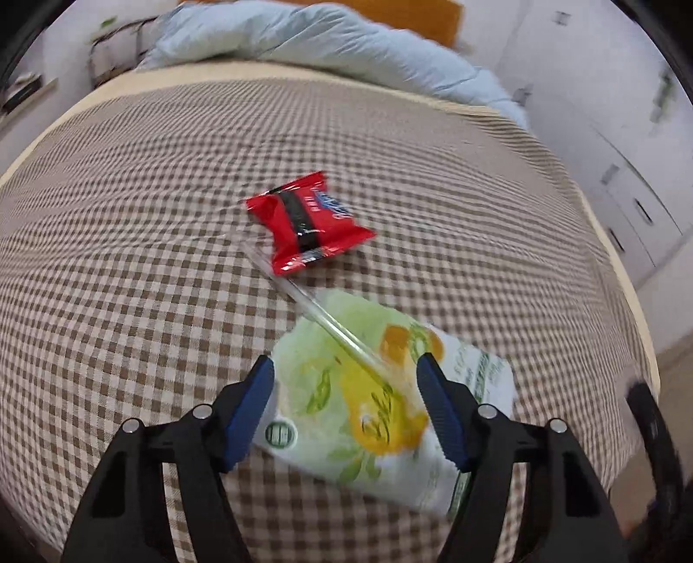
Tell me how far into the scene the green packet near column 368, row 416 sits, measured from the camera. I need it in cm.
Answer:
13.2
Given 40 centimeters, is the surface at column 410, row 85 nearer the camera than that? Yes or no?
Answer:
No
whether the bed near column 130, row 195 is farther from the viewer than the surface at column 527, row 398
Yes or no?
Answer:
Yes
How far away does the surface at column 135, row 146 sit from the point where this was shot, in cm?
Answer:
23.7
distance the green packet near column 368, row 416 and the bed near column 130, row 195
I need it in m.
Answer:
0.286
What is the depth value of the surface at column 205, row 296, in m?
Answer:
0.151
